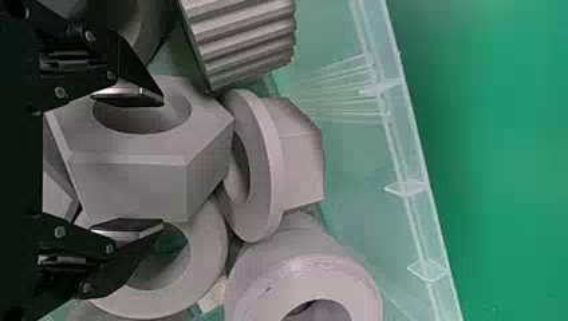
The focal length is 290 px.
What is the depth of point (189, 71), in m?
0.22
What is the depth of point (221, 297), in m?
0.26
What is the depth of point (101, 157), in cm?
12.8
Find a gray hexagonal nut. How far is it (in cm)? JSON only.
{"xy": [146, 155], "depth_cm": 13.2}
